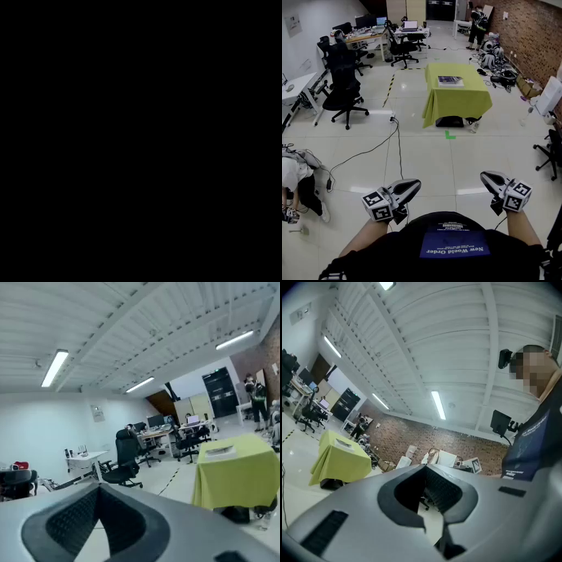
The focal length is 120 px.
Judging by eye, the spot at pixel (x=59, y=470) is eight feet from the camera.
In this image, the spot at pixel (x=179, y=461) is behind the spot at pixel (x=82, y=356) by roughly four feet.
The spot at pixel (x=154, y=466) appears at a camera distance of eleven feet.
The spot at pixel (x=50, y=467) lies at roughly eight feet from the camera.
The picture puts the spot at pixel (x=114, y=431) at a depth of fifteen feet.
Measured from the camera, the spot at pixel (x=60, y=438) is nine feet away.
